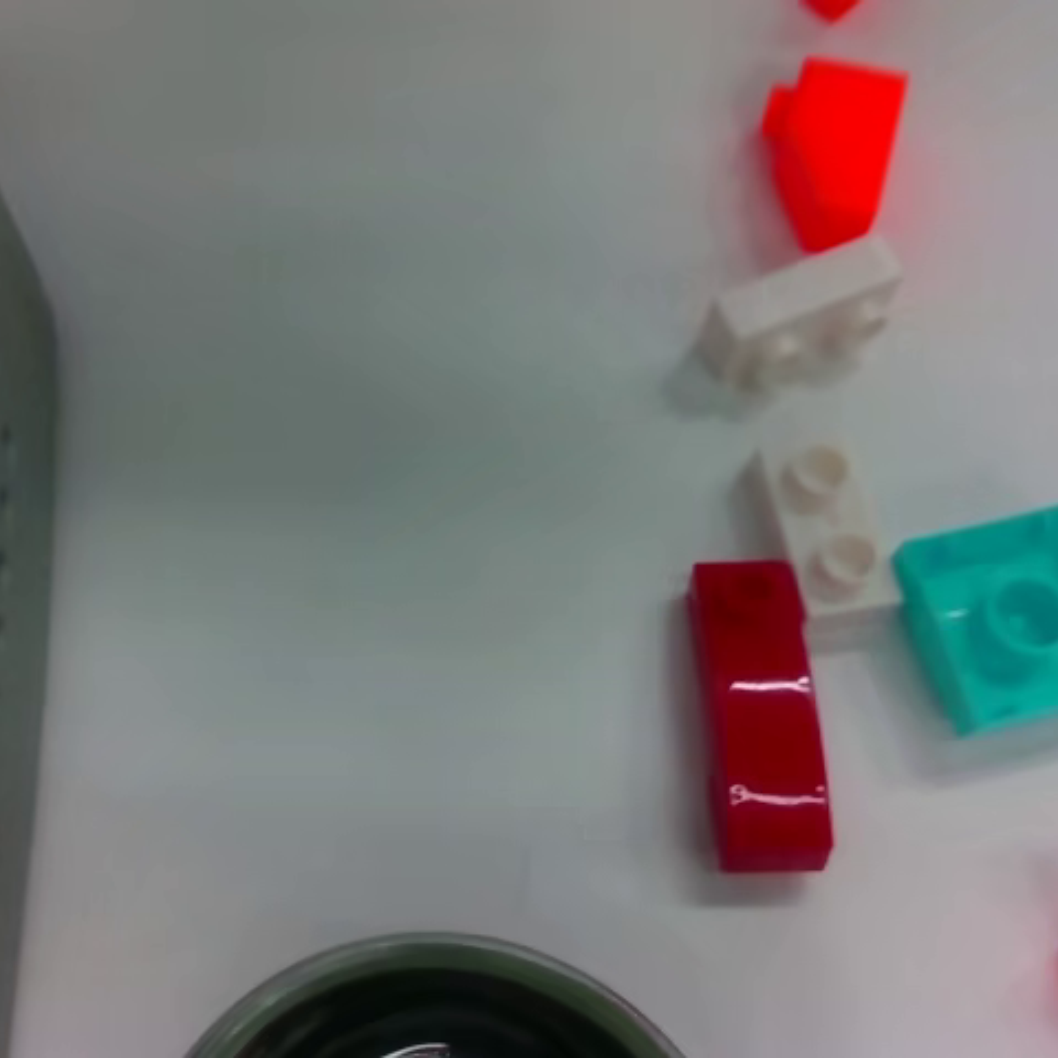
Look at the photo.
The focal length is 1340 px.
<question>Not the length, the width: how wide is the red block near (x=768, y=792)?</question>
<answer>1.6cm</answer>
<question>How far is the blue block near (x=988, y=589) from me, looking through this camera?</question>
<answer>21.9cm</answer>
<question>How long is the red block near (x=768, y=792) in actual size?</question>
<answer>4.9cm</answer>
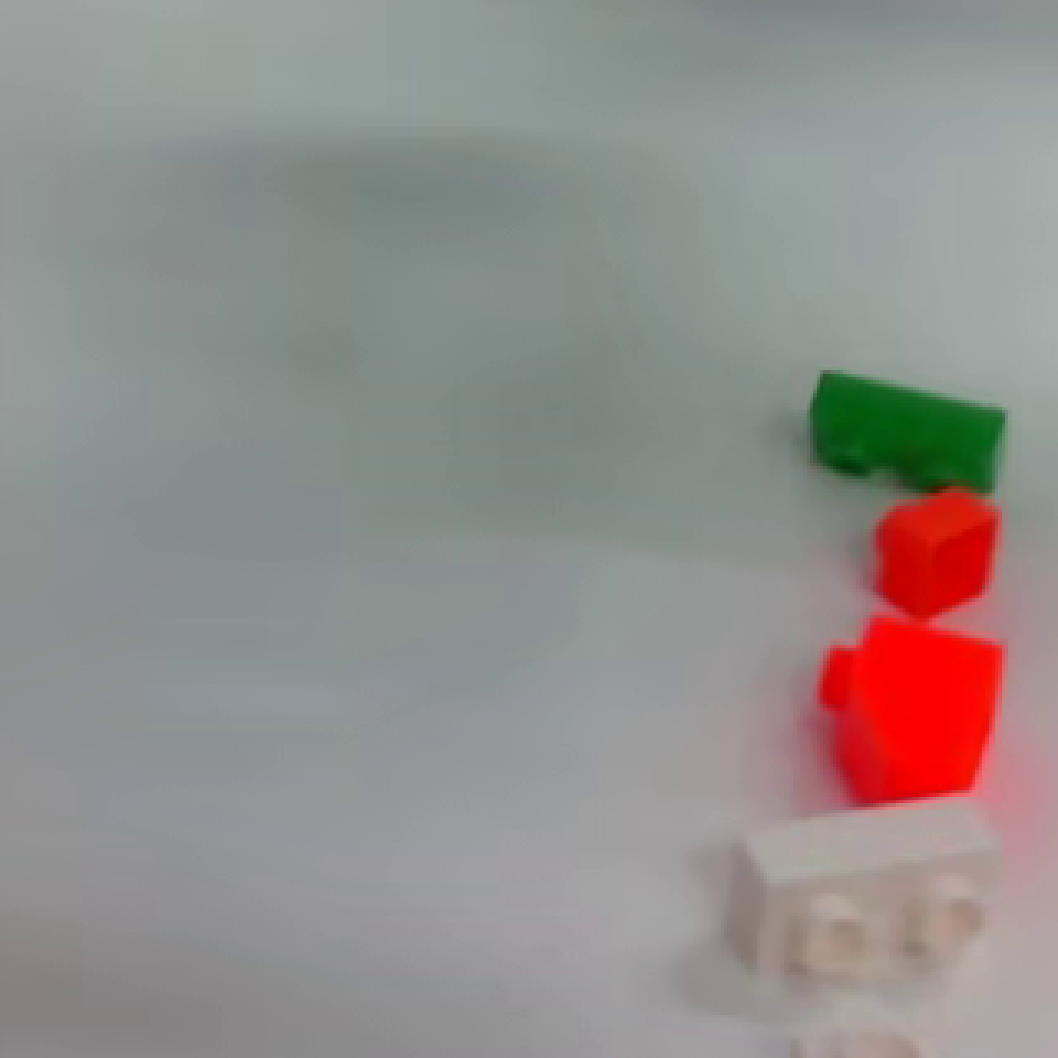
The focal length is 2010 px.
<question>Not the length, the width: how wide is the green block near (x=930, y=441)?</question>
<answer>1.5cm</answer>
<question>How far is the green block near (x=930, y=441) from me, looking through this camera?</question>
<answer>34.3cm</answer>
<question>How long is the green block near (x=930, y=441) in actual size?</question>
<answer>3.1cm</answer>
